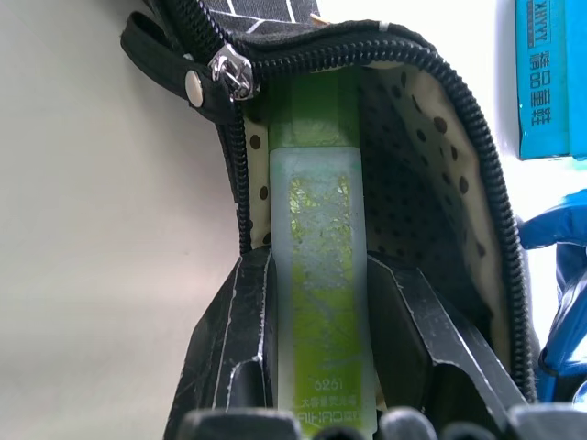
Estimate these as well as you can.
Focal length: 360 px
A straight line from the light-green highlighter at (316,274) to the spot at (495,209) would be 4 cm long.
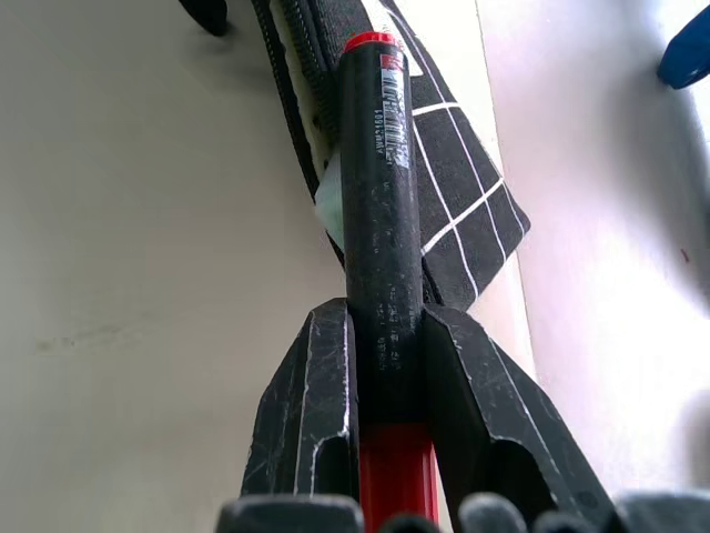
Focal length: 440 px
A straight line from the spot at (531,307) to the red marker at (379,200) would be 17 cm long.
